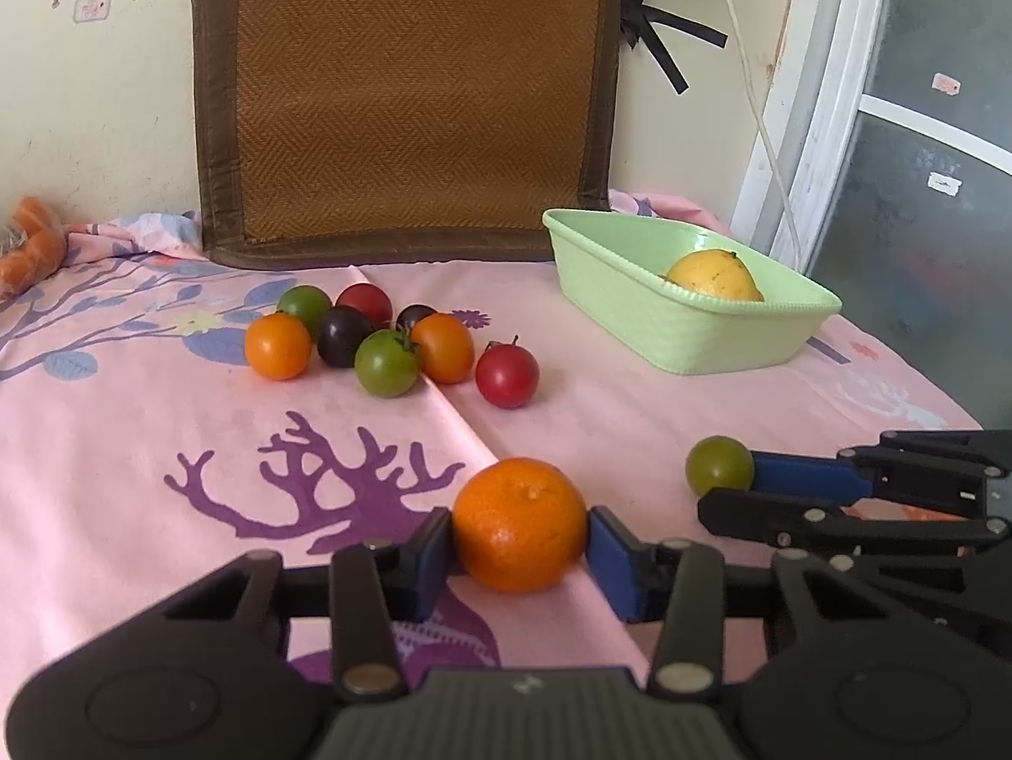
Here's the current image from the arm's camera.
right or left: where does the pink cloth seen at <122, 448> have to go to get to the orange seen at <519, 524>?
Right
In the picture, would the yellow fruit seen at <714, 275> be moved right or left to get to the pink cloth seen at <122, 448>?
Left
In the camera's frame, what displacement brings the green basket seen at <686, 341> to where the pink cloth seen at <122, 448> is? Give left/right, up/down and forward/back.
Left by 9.6 inches, down by 2.0 inches, back by 4.4 inches
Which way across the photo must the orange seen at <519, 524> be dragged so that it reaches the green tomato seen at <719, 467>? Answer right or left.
Right
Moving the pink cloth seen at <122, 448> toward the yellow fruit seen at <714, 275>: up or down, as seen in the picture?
Up
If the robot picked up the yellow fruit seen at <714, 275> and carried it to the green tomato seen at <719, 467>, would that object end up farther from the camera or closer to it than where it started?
Closer
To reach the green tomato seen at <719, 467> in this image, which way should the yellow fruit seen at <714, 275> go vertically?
Down
